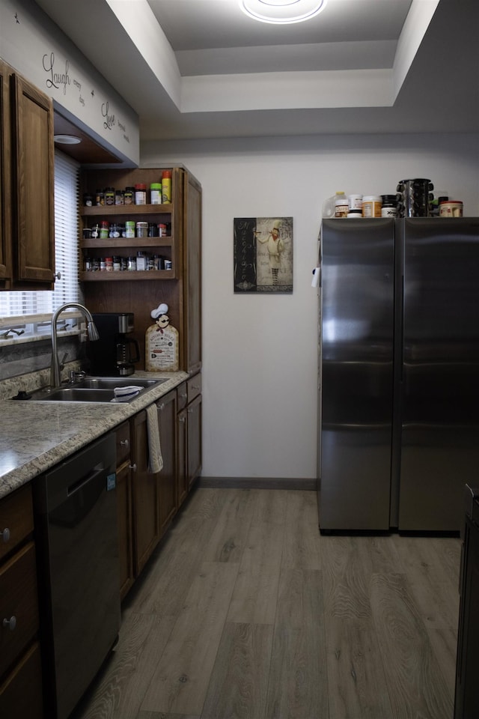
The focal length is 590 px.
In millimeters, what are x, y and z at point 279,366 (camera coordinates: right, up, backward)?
(290, -52, -4266)

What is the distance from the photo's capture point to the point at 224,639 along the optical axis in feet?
7.82

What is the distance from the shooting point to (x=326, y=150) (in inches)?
163

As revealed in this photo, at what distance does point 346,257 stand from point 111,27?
1.66m

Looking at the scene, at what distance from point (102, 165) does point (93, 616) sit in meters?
2.71

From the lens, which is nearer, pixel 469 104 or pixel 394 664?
pixel 394 664

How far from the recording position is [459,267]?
131 inches

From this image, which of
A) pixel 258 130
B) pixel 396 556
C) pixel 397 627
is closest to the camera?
pixel 397 627

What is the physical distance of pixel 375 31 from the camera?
123 inches

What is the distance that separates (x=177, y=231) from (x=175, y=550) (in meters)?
1.89

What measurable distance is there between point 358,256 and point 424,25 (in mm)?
1178

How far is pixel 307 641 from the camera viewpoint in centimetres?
237

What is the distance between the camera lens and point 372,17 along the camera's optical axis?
296cm

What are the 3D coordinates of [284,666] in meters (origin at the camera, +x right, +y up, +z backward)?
(0.17, -1.15, -2.20)

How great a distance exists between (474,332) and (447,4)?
171 centimetres

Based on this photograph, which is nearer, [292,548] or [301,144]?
[292,548]

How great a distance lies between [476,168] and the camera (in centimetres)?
404

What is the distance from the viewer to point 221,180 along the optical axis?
420 cm

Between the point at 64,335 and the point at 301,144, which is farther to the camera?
the point at 301,144

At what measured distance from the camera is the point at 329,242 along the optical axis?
3.33 m

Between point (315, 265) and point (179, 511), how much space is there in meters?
1.92

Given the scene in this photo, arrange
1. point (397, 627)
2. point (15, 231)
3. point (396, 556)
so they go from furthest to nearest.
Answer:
point (396, 556), point (397, 627), point (15, 231)

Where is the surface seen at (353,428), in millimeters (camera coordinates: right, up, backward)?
(665, -399, -3426)
